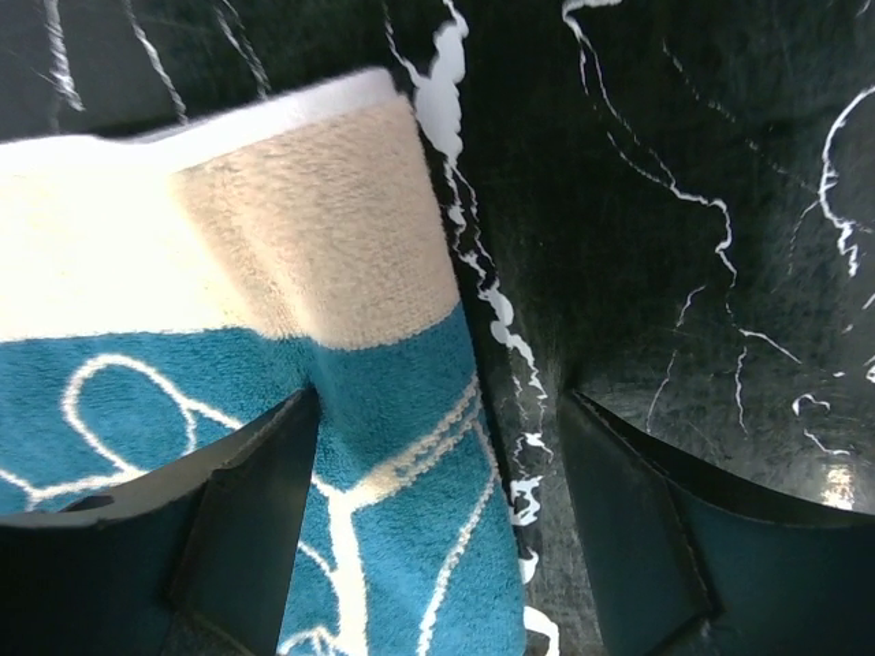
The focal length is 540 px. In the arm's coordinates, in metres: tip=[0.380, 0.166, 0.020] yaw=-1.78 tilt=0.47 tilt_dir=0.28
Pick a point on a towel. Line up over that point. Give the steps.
Towel: pixel (201, 269)
Going straight down, the gripper lands at: (436, 403)
Offset right in the picture: about -0.058 m
Offset up in the picture: about 0.039 m
Picture right, in the arm's axes = (cos(yaw), sin(yaw)) = (cos(-1.78), sin(-1.78)) = (-0.208, -0.978)
Picture up, in the arm's axes = (-sin(yaw), cos(yaw)) = (0.978, -0.208)
Move = offset right * picture right + offset up * picture up = -0.058 * (-0.208, -0.978) + 0.039 * (0.978, -0.208) = (0.050, 0.049) m
Target = tip + move = (0.380, 0.166) + (0.050, 0.049) = (0.430, 0.215) m
Distance to move = sqrt(0.050^2 + 0.049^2) = 0.070 m
Already lined up (within 0.02 m)? 0.070 >= 0.02, so no
